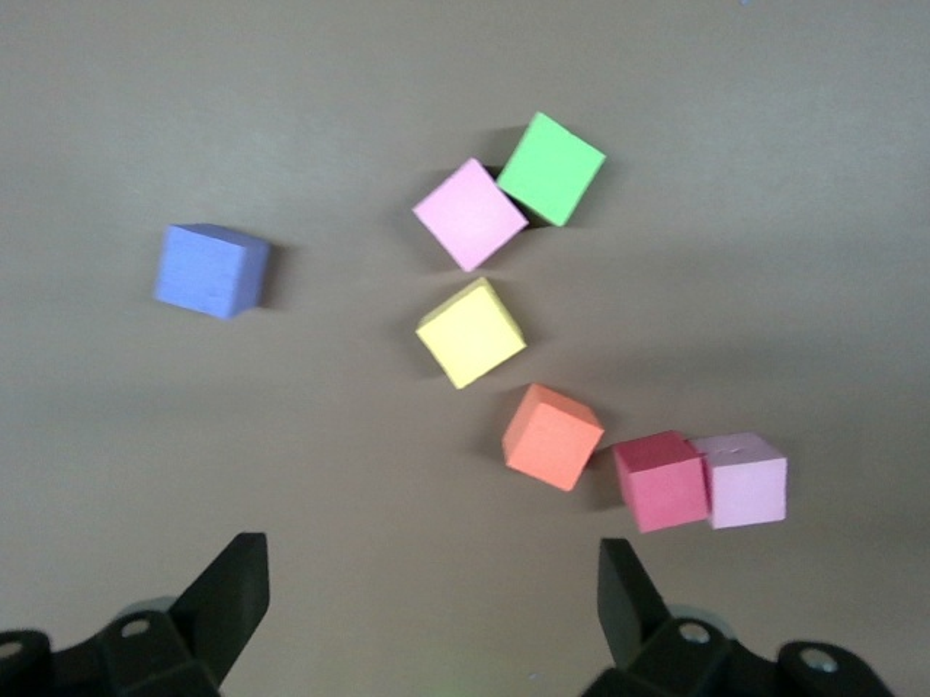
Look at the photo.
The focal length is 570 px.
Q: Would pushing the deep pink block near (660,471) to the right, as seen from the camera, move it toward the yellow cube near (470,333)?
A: no
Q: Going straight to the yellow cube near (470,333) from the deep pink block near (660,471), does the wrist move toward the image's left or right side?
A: left
